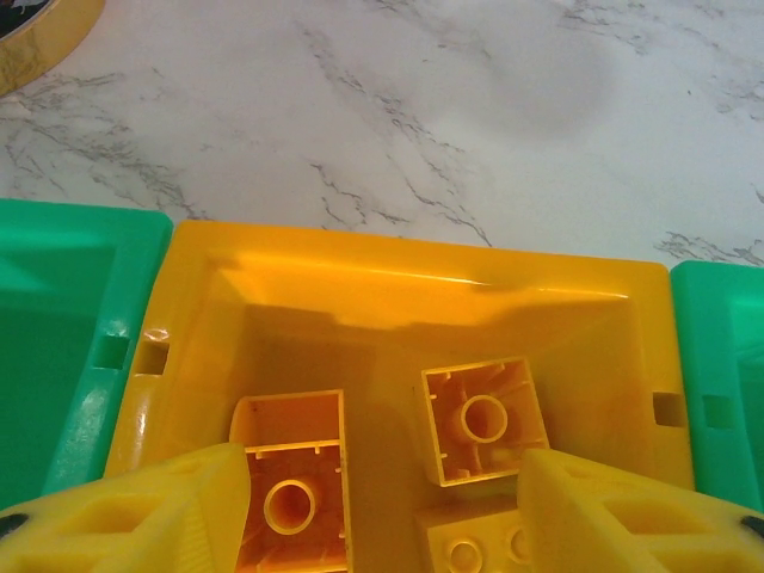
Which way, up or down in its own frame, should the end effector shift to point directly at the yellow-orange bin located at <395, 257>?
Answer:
up
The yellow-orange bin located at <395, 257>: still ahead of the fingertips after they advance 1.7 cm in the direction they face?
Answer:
yes
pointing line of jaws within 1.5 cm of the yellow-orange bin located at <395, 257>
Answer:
no
